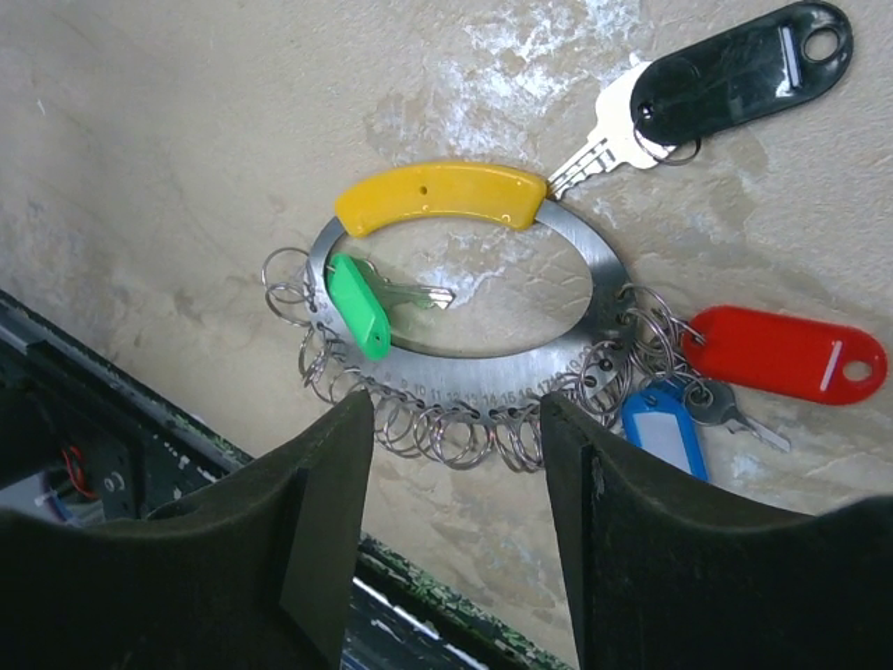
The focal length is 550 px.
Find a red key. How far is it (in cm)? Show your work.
Pixel: (829, 363)
Edge pixels: (778, 393), (791, 317)
Apparent size = √((791 - 778)² + (393 - 317)²) = 77 px
Physical size ≈ 2.1 cm
Distance from the camera = focal length · physical size / apparent size = 550 · 2.1 / 77 = 15.0 cm
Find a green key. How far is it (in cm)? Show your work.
Pixel: (352, 296)
Edge pixels: (330, 258), (386, 354)
Apparent size = √((386 - 330)² + (354 - 258)²) = 111 px
Physical size ≈ 4.5 cm
Distance from the camera = focal length · physical size / apparent size = 550 · 4.5 / 111 = 22.3 cm
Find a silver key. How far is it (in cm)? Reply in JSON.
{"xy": [611, 145], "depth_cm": 15.2}
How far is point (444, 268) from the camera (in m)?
0.20
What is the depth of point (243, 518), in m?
0.07
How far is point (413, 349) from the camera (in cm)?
21.4
